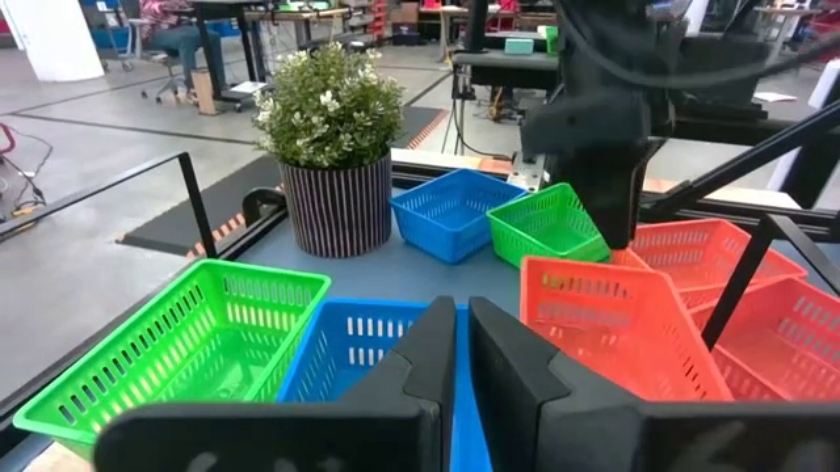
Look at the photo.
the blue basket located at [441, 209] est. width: 17.0 centimeters
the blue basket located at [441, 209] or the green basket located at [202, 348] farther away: The blue basket
